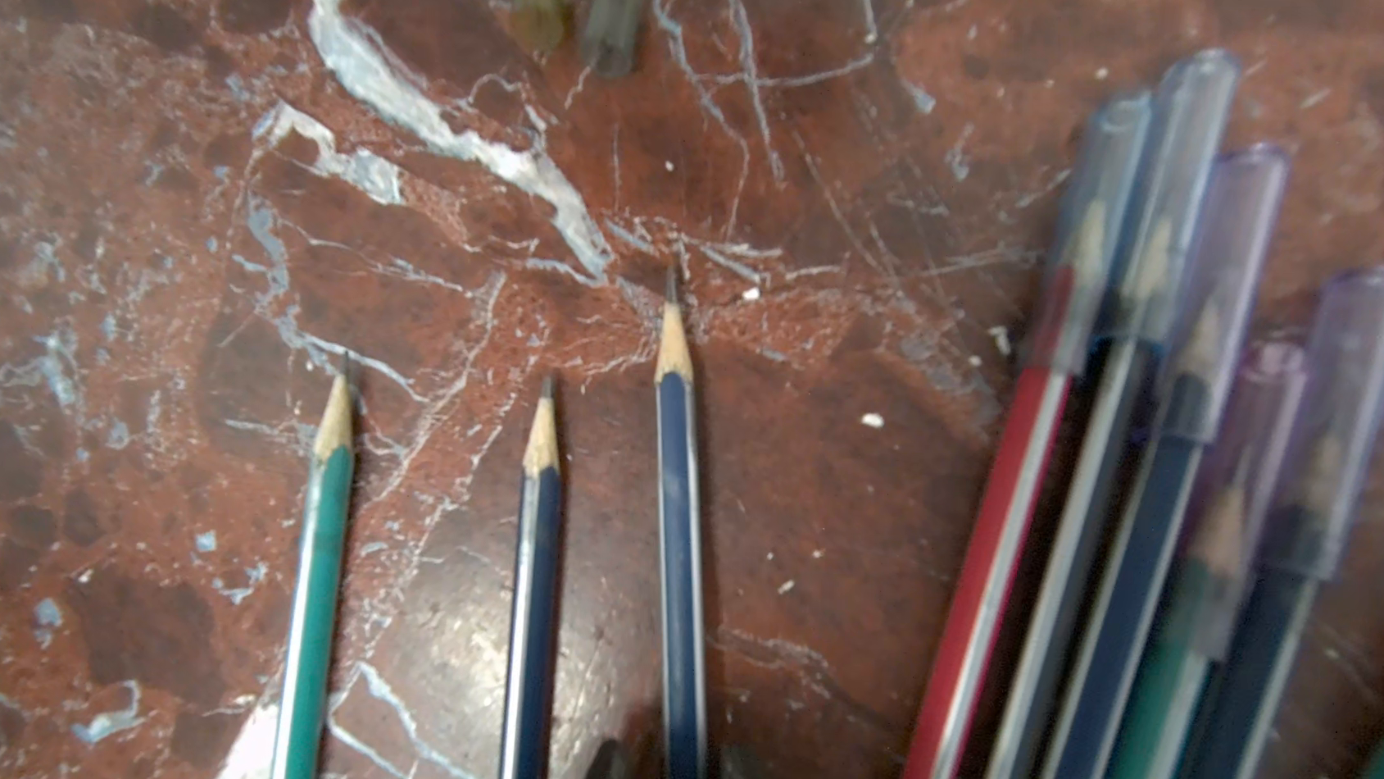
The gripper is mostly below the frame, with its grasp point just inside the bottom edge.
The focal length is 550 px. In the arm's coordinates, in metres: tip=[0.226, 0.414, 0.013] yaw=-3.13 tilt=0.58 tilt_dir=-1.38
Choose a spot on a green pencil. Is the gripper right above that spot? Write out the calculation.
Green pencil: pixel (301, 707)
Going straight down, the gripper lands at: (677, 758)
Error right in the image ≈ -0.068 m
Error up in the image ≈ 0.007 m
Image right, in the arm's axes = (cos(yaw), sin(yaw)) = (cos(-3.13), sin(-3.13)) = (-1.000, -0.012)
Image up, in the arm's axes = (-sin(yaw), cos(yaw)) = (0.012, -1.000)
Move = error right × image right + error up × image up = -0.068 × (-1.000, -0.012) + 0.007 × (0.012, -1.000) = (0.068, -0.006) m
New position = tip + move = (0.226, 0.414) + (0.068, -0.006) = (0.294, 0.408) m
Distance to move = √(0.068² + (-0.006)²) = 0.068 m
Lined up (within 0.02 m)? 0.068 ≥ 0.02, so no
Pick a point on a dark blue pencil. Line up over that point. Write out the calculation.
Dark blue pencil: pixel (673, 369)
Going straight down, the gripper lands at: (677, 758)
Error right in the image ≈ 0.000 m
Error up in the image ≈ 0.064 m
Image right, in the arm's axes = (cos(yaw), sin(yaw)) = (cos(-3.13), sin(-3.13)) = (-1.000, -0.012)
Image up, in the arm's axes = (-sin(yaw), cos(yaw)) = (0.012, -1.000)
Move = error right × image right + error up × image up = 0.000 × (-1.000, -0.012) + 0.064 × (0.012, -1.000) = (0.001, -0.064) m
New position = tip + move = (0.226, 0.414) + (0.001, -0.064) = (0.227, 0.350) m
Distance to move = √(0.001² + (-0.064)²) = 0.064 m
Already lined up (within 0.02 m)? 0.064 ≥ 0.02, so no
